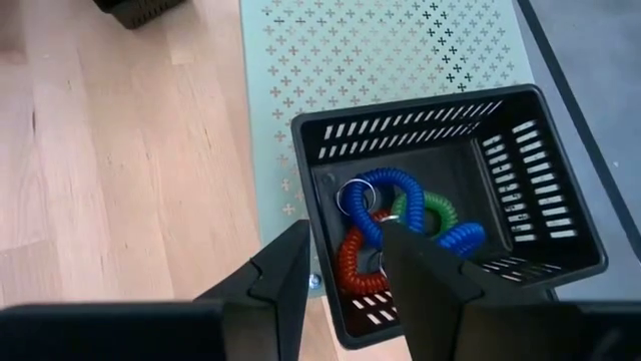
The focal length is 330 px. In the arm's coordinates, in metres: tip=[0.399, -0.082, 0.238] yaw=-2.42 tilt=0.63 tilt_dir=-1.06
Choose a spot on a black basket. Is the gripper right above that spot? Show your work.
Black basket: pixel (473, 140)
Spot straight below the gripper: (326, 243)
Gap right in the picture ≈ 0.118 m
Gap up in the picture ≈ 0.078 m
Picture right, in the arm's axes = (cos(yaw), sin(yaw)) = (cos(-2.42), sin(-2.42)) = (-0.751, -0.661)
Picture up, in the arm's axes = (-sin(yaw), cos(yaw)) = (0.661, -0.751)
Move = gap right × picture right + gap up × picture up = 0.118 × (-0.751, -0.661) + 0.078 × (0.661, -0.751) = (-0.037, -0.137) m
Goal = tip + move = (0.399, -0.082) + (-0.037, -0.137) = (0.362, -0.219) m
Distance to move = √((-0.037)² + (-0.137)²) = 0.142 m
Lined up (within 0.02 m)? 0.142 ≥ 0.02, so no
